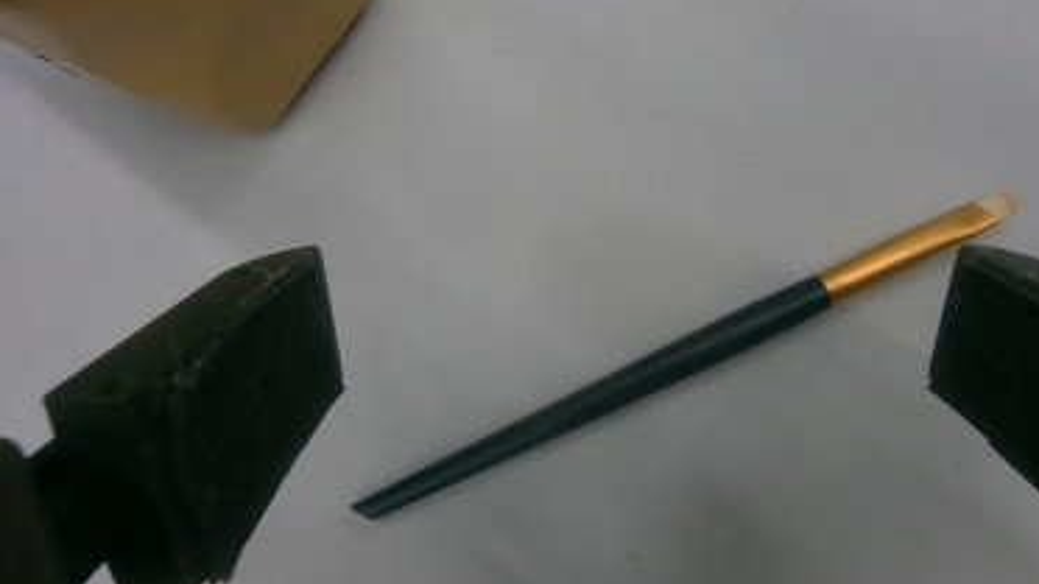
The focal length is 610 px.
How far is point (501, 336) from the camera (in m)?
0.133
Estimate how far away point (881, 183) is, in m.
0.128
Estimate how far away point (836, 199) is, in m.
0.128
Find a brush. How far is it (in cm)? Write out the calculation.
Position in the image: (671, 361)
Endpoints: (356, 511), (1014, 201)
Size in pixels = √((1014 − 356)² + (511 − 201)²) = 727 px
Actual size ≈ 15.1 cm
Depth = focal length × actual size / size in pixels = 610 × 15.1 / 727 = 12.7 cm
